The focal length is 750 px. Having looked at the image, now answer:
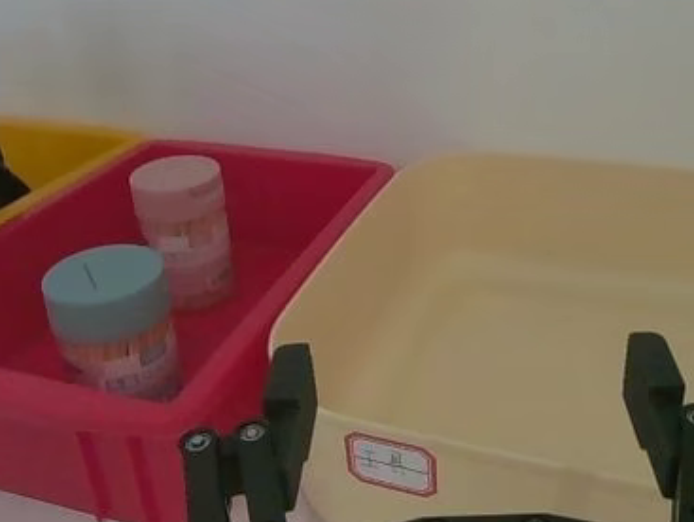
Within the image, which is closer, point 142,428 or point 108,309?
point 142,428

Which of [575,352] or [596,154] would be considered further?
[596,154]

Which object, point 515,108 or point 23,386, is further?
point 515,108

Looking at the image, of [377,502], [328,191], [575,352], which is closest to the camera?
[377,502]

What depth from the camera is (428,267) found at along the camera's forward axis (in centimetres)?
45.5

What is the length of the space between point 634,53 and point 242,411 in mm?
282

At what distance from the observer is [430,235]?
453 mm

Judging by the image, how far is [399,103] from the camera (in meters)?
0.46

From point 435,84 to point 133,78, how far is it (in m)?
0.21

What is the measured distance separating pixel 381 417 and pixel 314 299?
0.239 feet

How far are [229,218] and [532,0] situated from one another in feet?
0.78

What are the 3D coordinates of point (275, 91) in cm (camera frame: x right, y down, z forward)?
(-4.6, -11.0, 48.5)

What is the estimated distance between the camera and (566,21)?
15.78 inches

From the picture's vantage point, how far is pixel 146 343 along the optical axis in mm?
330

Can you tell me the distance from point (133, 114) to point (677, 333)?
385 millimetres

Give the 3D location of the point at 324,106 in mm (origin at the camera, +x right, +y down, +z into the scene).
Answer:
(-14, -100, 478)

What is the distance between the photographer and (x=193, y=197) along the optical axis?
41.2 cm

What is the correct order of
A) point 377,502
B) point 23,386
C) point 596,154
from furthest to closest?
point 596,154 > point 23,386 > point 377,502

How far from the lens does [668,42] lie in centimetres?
38.4

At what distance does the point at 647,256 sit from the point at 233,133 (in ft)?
0.92

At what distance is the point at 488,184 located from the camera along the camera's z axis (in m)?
0.45

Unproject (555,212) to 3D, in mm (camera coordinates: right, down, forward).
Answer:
(127, -29, 442)

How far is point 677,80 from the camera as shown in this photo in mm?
392
